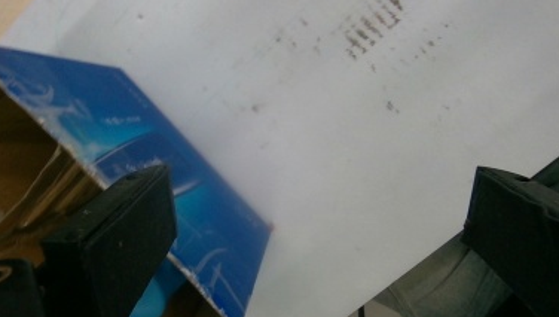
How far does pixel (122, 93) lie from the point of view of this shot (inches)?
12.3
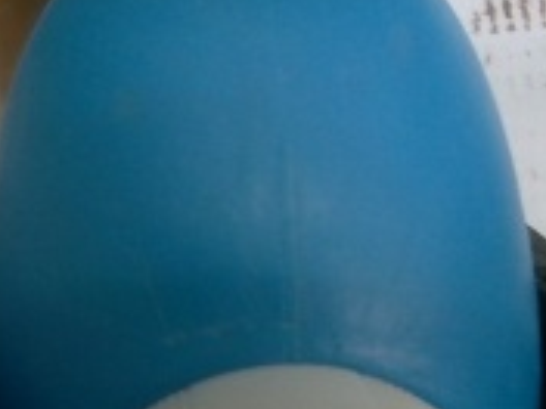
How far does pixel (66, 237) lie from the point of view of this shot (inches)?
2.6
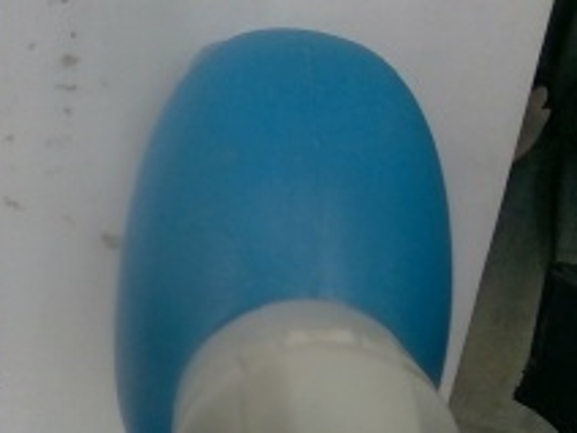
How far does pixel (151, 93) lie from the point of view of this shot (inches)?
9.1
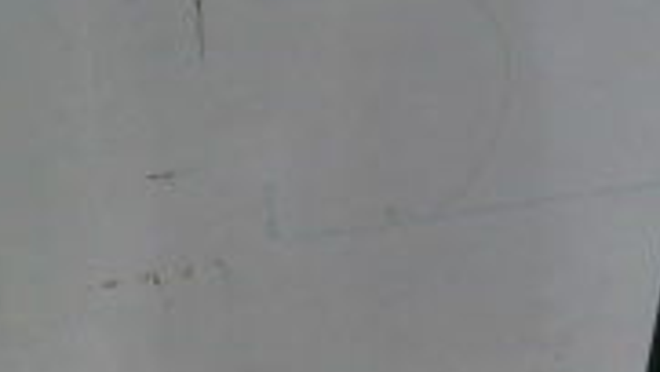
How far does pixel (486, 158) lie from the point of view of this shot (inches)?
8.8
